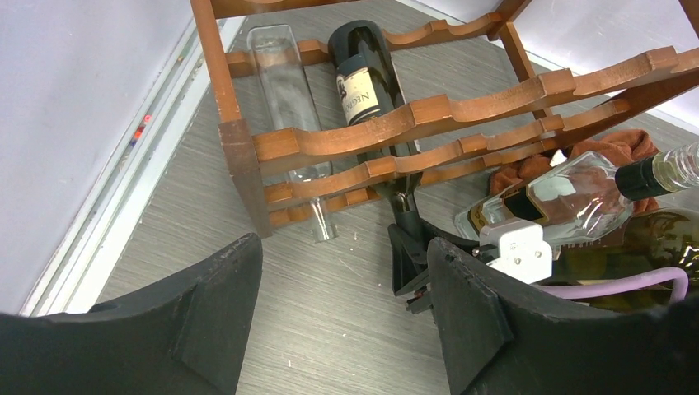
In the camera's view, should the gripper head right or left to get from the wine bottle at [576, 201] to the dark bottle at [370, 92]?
Left.
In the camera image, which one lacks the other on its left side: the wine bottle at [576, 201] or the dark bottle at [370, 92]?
The dark bottle.
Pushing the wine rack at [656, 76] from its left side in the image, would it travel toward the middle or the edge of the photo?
The edge.
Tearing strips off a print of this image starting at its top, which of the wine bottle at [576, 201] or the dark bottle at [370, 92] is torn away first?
The dark bottle.
